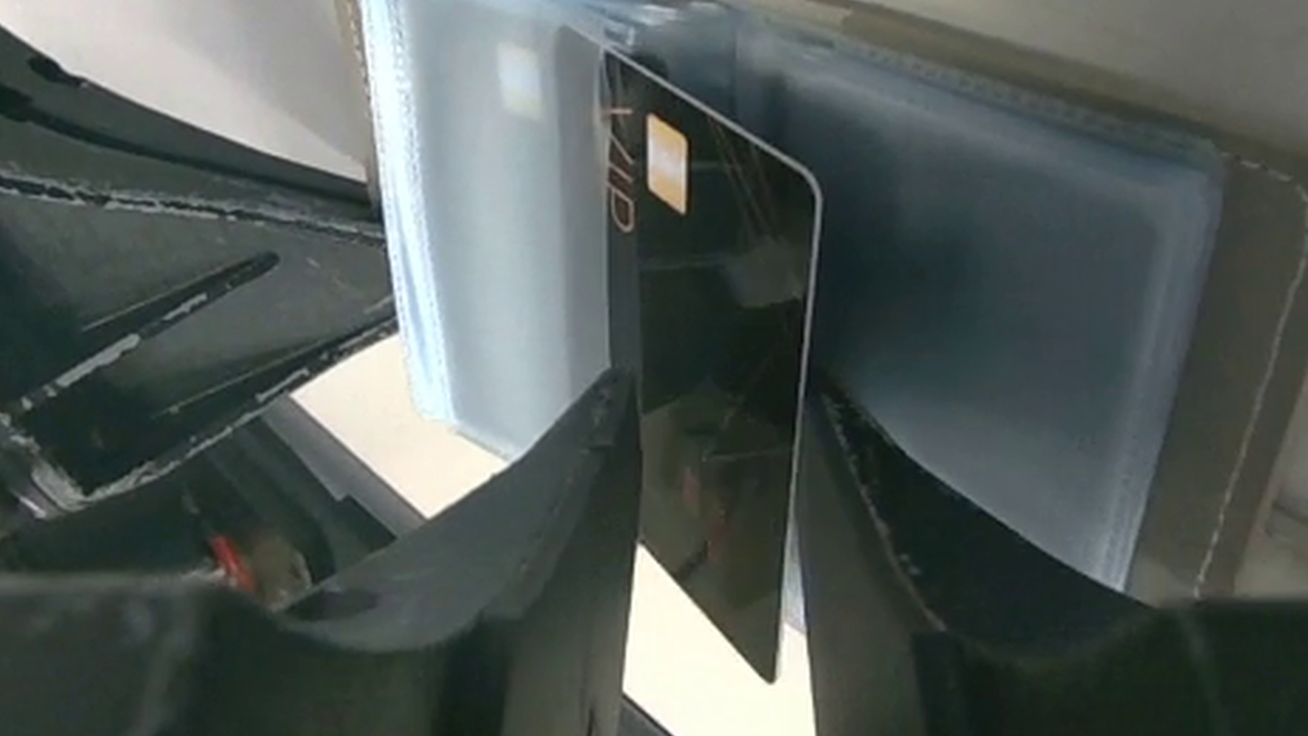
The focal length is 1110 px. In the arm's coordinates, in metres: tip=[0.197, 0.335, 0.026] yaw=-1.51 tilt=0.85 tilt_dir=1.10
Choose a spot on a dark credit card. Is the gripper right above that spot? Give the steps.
Dark credit card: pixel (712, 276)
Spot straight below the gripper: (721, 389)
Offset right in the image ≈ -0.003 m
Offset up in the image ≈ 0.015 m
Image right, in the arm's axes = (cos(yaw), sin(yaw)) = (cos(-1.51), sin(-1.51)) = (0.061, -0.998)
Image up, in the arm's axes = (-sin(yaw), cos(yaw)) = (0.998, 0.061)
Move = offset right × image right + offset up × image up = -0.003 × (0.061, -0.998) + 0.015 × (0.998, 0.061) = (0.015, 0.004) m
New position = tip + move = (0.197, 0.335) + (0.015, 0.004) = (0.212, 0.339) m
Distance to move = √(0.015² + 0.004²) = 0.016 m
Lined up (within 0.02 m)? 0.016 < 0.02, so yes
